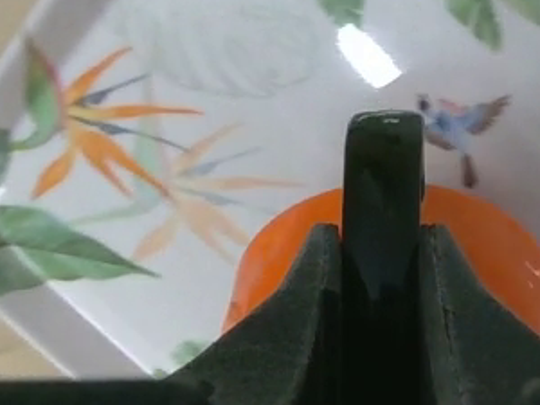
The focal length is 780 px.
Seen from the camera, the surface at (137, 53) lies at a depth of 0.248 meters.
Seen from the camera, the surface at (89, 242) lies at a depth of 0.294 meters.
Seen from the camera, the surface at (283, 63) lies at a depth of 0.230 meters.
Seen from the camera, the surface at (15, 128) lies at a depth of 0.281 meters.
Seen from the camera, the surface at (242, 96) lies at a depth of 0.241 meters.
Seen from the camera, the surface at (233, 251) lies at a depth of 0.271 meters.
